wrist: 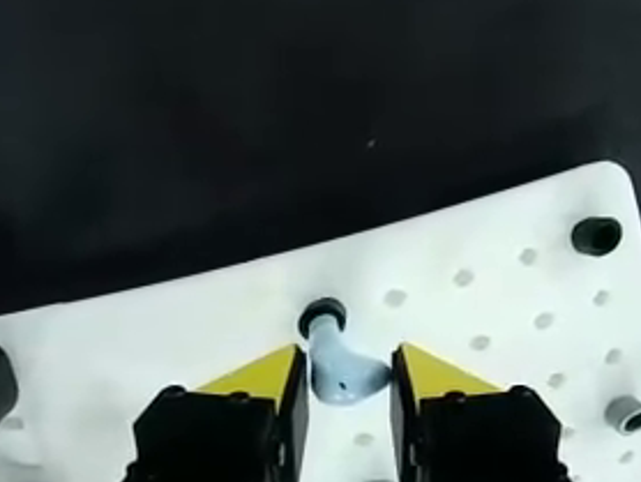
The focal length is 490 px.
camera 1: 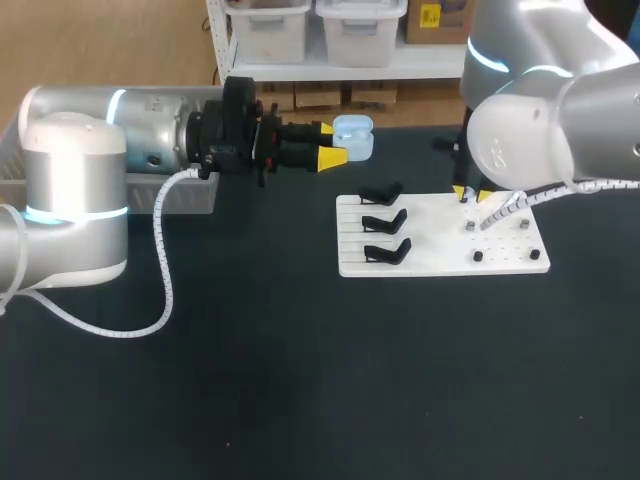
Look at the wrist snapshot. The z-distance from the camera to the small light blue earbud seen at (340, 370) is 102 mm.
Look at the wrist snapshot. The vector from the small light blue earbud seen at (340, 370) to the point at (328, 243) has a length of 43 mm.
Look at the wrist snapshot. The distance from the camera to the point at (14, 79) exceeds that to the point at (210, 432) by 69 mm.
